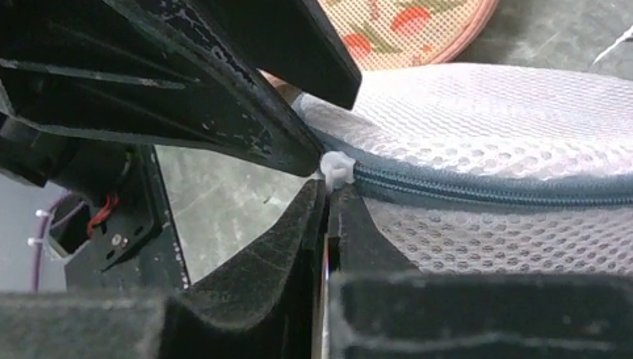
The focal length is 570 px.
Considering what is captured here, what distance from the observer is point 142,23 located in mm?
117

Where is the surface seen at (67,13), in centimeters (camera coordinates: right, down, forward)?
(-6.0, -4.0, 13.7)

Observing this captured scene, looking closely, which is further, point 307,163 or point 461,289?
point 307,163

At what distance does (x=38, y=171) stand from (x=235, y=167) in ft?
0.529

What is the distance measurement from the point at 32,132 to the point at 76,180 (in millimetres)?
74

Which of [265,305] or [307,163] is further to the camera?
[307,163]

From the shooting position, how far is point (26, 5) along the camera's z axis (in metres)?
0.130

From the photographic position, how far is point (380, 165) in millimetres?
142

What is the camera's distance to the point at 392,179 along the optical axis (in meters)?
0.141

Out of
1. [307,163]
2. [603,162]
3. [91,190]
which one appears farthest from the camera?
[91,190]

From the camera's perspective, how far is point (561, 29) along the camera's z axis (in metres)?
0.369

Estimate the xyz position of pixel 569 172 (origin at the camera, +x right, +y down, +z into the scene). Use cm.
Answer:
(6.0, -0.2, 13.1)

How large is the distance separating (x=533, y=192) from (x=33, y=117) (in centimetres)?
12.5

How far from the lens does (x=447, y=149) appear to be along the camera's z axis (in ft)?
0.457

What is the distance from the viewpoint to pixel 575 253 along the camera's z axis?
137mm

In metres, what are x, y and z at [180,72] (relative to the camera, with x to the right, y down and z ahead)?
(-0.033, -0.026, 0.138)

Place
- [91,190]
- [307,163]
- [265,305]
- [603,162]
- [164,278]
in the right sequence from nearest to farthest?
1. [265,305]
2. [603,162]
3. [307,163]
4. [164,278]
5. [91,190]

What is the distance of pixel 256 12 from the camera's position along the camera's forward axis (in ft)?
0.504

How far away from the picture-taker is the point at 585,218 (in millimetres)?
133

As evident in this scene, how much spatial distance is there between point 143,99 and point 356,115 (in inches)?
2.30

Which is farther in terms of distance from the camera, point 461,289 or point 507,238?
point 507,238

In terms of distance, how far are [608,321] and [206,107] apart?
0.124 metres

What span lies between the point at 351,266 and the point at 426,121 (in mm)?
78
